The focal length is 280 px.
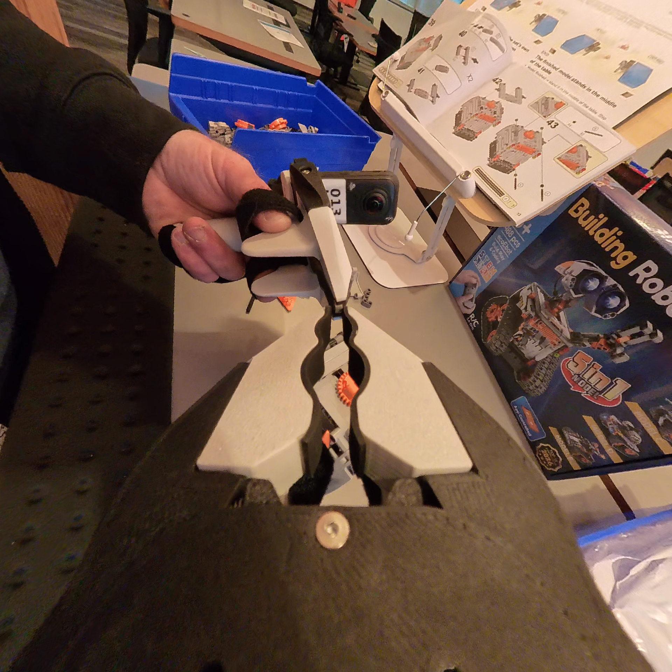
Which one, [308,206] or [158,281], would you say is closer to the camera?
[308,206]

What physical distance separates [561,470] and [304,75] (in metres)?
2.320

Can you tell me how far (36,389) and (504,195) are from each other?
46.6 cm

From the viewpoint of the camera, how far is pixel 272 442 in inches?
2.70

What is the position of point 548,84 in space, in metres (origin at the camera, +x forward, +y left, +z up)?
(0.324, -0.245, 0.289)

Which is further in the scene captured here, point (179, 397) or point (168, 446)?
point (179, 397)

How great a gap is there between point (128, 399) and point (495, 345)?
44.1 centimetres

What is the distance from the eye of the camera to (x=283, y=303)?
0.358 m

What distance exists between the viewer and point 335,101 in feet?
1.831

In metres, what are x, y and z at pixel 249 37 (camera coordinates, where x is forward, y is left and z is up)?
(1.511, 0.464, 1.601)

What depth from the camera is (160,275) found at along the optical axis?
1.008ft

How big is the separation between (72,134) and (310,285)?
0.188 metres

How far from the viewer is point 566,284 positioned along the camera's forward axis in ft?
1.043

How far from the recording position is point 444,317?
0.454m

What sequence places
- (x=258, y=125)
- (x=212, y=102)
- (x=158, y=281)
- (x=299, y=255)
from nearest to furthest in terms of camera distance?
(x=299, y=255) < (x=158, y=281) < (x=212, y=102) < (x=258, y=125)

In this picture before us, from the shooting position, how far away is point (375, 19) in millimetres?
4743

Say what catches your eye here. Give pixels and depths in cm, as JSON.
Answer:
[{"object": "white stand", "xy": [400, 254], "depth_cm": 50.4}, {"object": "open instruction booklet", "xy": [509, 91], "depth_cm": 33.7}, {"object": "blue bin", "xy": [291, 105], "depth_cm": 57.2}, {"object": "grey table", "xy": [225, 345], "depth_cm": 30.5}, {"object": "dark printed box", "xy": [581, 327], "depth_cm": 30.5}]

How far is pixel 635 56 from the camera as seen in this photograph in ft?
0.975
